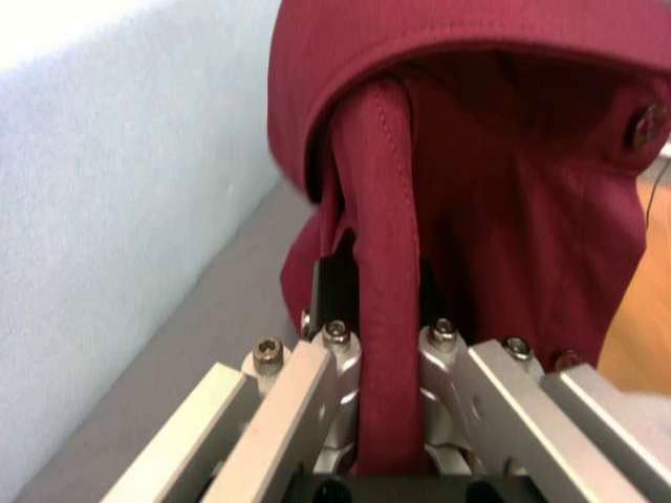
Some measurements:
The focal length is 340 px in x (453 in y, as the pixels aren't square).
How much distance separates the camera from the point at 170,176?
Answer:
~21.9 inches
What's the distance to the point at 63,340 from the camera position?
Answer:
~18.5 inches
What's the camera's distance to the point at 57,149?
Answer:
~16.5 inches
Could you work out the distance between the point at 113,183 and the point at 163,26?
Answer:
~7.4 inches
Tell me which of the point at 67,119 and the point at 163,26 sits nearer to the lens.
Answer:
the point at 67,119
